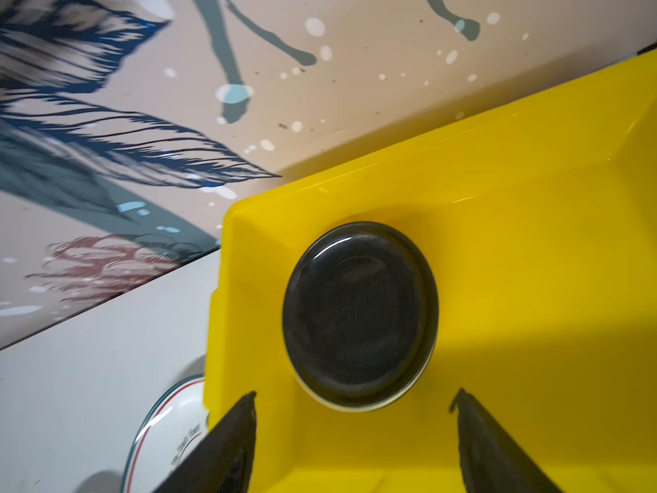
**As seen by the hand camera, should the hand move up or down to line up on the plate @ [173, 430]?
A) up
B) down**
B

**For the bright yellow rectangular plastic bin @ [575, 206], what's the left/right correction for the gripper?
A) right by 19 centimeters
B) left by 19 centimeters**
A

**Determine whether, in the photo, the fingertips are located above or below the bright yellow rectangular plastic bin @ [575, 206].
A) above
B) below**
B

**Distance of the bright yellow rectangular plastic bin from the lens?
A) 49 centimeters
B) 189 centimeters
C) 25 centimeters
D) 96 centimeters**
C

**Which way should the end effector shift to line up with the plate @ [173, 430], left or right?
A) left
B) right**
A

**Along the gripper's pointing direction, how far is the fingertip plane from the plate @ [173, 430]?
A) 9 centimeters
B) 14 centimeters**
B

